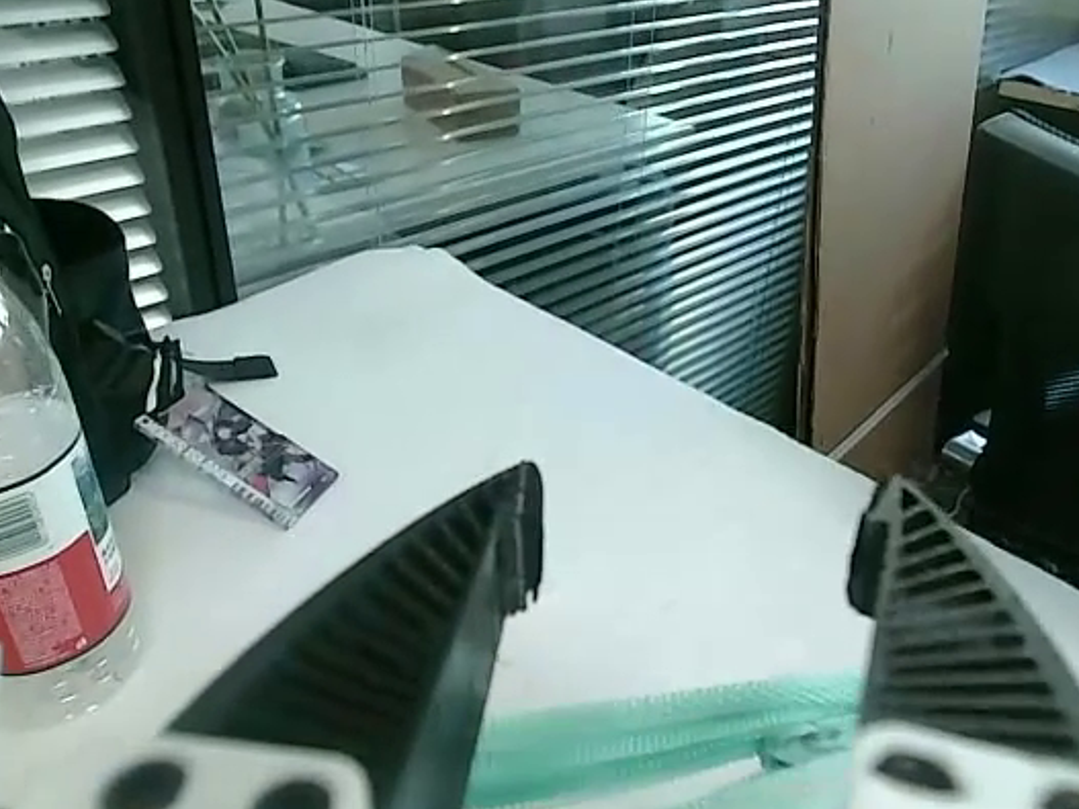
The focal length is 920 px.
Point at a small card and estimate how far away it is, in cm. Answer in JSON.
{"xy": [244, 445], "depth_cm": 49.0}
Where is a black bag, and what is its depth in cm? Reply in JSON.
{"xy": [50, 304], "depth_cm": 40.1}
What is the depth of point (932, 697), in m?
0.09
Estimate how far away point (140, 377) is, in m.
0.46
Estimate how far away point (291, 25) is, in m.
0.67
